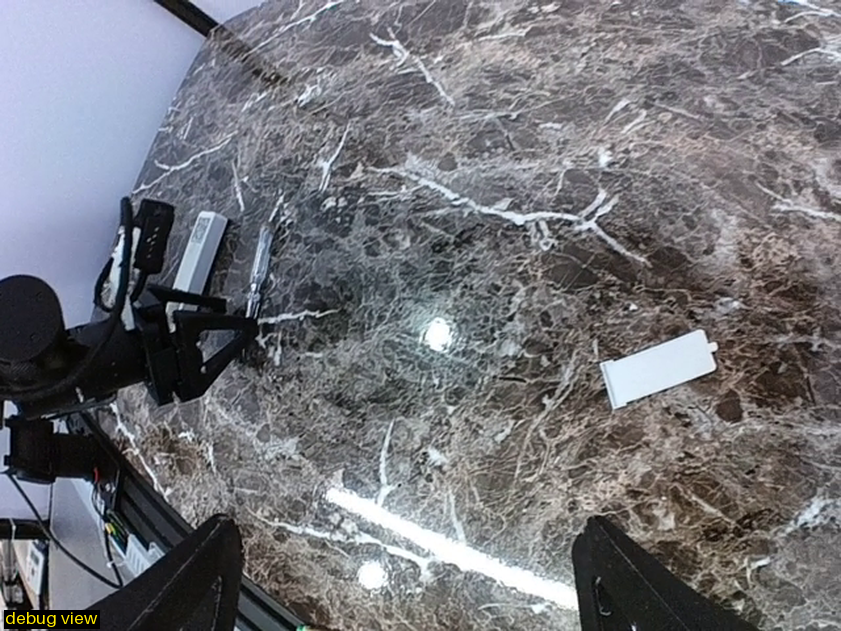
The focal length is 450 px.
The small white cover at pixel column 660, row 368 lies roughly 7.2 in from the fingertips.
